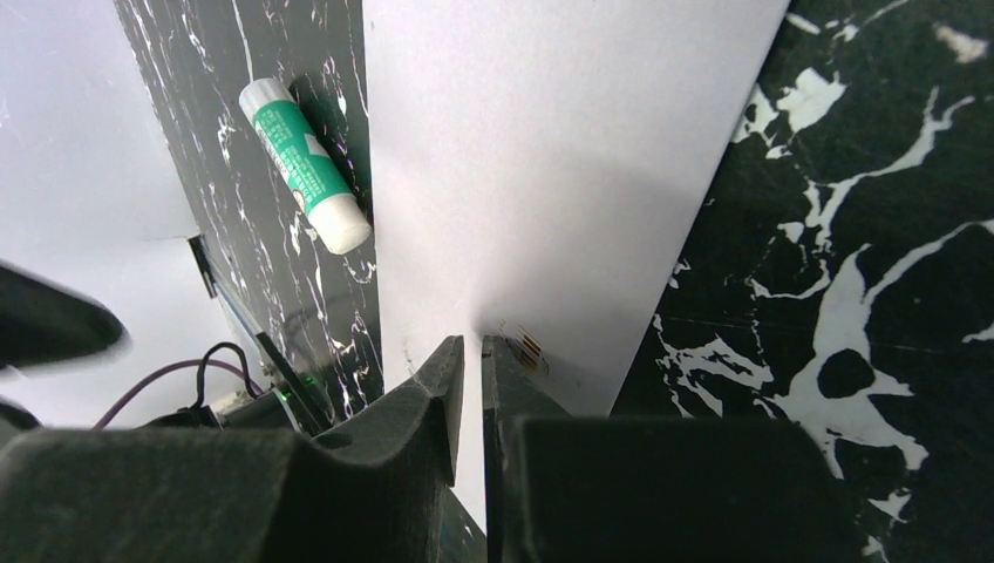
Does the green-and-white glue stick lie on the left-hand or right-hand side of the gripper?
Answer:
left
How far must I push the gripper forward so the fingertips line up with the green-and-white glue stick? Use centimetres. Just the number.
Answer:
6
